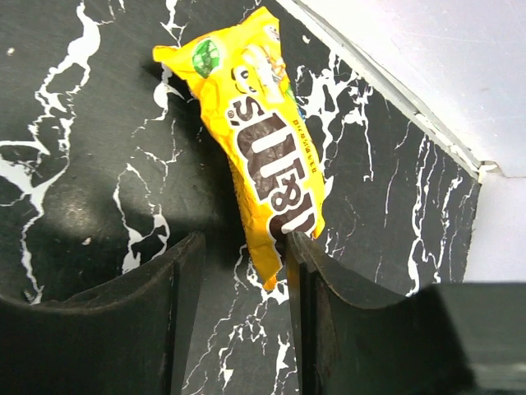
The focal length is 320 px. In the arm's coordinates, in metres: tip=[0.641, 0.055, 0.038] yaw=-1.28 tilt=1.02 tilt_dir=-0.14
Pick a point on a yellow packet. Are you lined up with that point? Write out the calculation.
Yellow packet: at (233, 66)
Where the gripper would land, going straight down: (246, 237)
Gap right in the picture ≈ -0.019 m
Gap up in the picture ≈ 0.068 m
Picture right, in the arm's axes = (cos(yaw), sin(yaw)) = (cos(-1.28), sin(-1.28)) = (0.287, -0.958)
Picture up, in the arm's axes = (-sin(yaw), cos(yaw)) = (0.958, 0.287)
Move = gap right · picture right + gap up · picture up = -0.019 · (0.287, -0.958) + 0.068 · (0.958, 0.287) = (0.060, 0.038) m
Goal = tip + move = (0.641, 0.055) + (0.060, 0.038) = (0.701, 0.093) m
Length of the move = √(0.060² + 0.038²) = 0.071 m
Lined up (within 0.02 m)? 0.071 ≥ 0.02, so no
